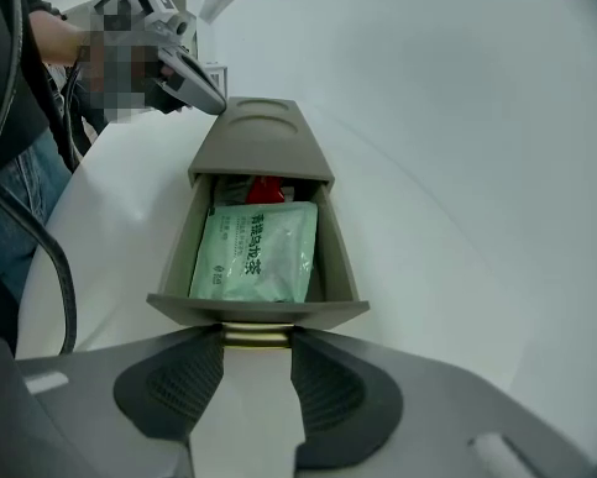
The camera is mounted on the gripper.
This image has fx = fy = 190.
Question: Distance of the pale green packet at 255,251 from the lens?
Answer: About 0.135 m

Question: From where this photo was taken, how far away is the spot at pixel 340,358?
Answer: About 0.072 m

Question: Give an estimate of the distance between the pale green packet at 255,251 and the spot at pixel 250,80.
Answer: About 1.311 m

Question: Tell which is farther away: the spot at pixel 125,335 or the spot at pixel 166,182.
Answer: The spot at pixel 166,182

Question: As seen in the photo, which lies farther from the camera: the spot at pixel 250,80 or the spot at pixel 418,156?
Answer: The spot at pixel 250,80

